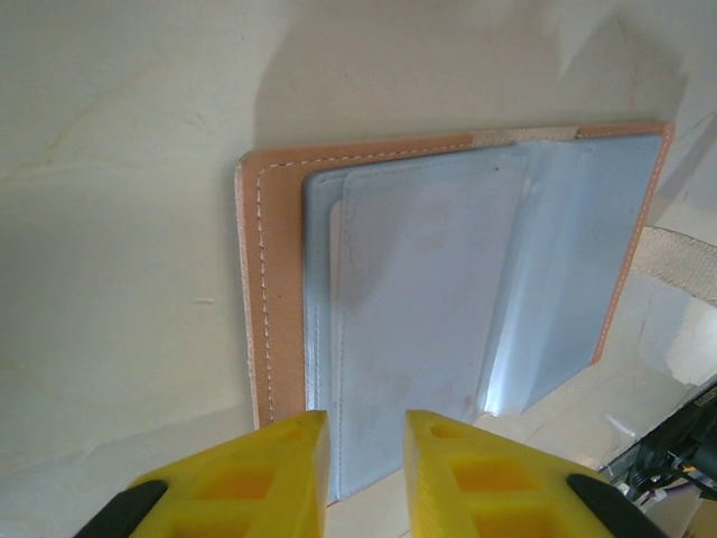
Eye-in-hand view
am i right that pixel (227, 267) is further from camera than pixel (401, 393)
[A] No
[B] Yes
[A] No
Which is closest to the camera between pixel (24, 484) and pixel (586, 198)?
[A] pixel (586, 198)
[B] pixel (24, 484)
[B] pixel (24, 484)
From the camera, how far is pixel (648, 219)?
[A] 18.5cm
[B] 9.3cm
[C] 4.7cm
[A] 18.5cm
Estimate how far from the lens pixel (601, 484) is.
[A] 3.5cm
[B] 6.2cm
[B] 6.2cm
Using depth, how far is pixel (521, 250) from pixel (401, 393)?
[A] 5.5cm
[B] 8.6cm
[A] 5.5cm
Pixel (521, 250): more than 5cm from the lens or not?
[A] No
[B] Yes
[B] Yes
